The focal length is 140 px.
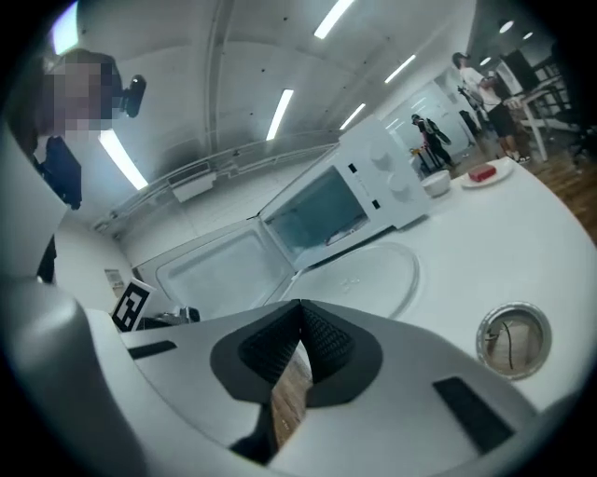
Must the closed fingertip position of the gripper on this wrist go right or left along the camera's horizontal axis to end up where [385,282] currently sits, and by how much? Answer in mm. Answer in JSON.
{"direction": "right", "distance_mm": 138}

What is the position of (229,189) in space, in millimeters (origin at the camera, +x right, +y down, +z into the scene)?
(-1867, -1151, 3259)

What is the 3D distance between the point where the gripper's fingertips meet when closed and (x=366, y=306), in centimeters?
13.6

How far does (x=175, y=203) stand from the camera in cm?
268.3

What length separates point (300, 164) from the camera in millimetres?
4218

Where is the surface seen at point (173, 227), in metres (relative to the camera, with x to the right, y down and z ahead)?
(-2.981, -0.163, 2.606)

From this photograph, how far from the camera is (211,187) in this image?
300.7cm

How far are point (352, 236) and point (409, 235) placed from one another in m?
0.14

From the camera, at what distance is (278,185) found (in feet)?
12.47

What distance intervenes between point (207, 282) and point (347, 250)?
366 millimetres

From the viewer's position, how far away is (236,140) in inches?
109.65

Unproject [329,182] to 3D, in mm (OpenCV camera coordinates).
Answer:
(111, -216, 553)

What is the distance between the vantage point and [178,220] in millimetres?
2674

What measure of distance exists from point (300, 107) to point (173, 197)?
12.507 ft

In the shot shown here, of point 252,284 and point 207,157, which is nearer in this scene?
point 252,284

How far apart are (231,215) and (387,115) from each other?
5299 mm

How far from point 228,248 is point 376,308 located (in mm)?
330

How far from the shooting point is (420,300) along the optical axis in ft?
0.43

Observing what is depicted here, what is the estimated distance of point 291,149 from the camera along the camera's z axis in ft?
12.19

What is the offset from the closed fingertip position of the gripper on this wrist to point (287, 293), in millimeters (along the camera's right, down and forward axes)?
(-35, 117, 280)

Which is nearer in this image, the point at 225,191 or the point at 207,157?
the point at 207,157

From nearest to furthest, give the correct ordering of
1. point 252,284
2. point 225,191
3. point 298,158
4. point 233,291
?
1. point 233,291
2. point 252,284
3. point 225,191
4. point 298,158

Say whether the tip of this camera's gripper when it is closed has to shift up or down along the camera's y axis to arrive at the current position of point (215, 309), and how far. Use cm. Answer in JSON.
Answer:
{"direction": "down", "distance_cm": 9.6}

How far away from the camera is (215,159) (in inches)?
101.99

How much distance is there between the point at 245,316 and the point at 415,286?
0.664 ft

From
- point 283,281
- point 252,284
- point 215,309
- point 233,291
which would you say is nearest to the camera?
point 215,309

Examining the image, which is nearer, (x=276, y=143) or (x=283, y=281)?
(x=283, y=281)
